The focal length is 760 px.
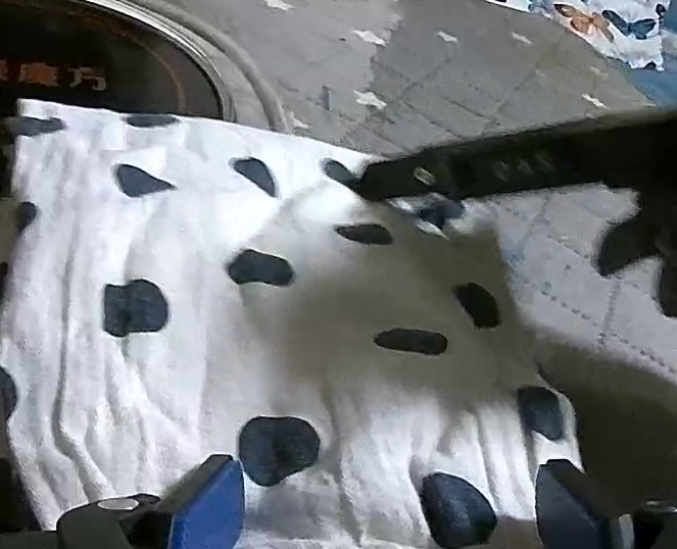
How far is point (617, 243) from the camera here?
0.282 metres

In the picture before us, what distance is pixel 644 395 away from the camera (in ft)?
0.961

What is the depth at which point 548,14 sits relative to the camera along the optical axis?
85.74 inches

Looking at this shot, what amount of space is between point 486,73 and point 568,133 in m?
0.340

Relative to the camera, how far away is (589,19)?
2.302 meters

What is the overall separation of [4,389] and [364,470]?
8.3cm

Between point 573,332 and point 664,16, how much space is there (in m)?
2.685

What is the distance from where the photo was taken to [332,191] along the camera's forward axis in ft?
0.882

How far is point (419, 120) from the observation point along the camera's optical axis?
16.88 inches

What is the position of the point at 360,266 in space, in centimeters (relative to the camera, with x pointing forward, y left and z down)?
(23.4, -0.7, -0.2)

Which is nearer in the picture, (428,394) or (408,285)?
(428,394)

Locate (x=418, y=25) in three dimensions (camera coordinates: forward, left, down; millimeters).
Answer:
(598, -63, -205)

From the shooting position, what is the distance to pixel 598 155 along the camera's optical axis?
233mm

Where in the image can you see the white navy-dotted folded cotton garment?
(275, 348)

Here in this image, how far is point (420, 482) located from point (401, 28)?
47.2 cm

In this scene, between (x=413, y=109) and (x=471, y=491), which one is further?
(x=413, y=109)

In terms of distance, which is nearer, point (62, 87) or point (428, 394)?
point (428, 394)

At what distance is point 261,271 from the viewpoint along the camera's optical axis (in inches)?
8.49
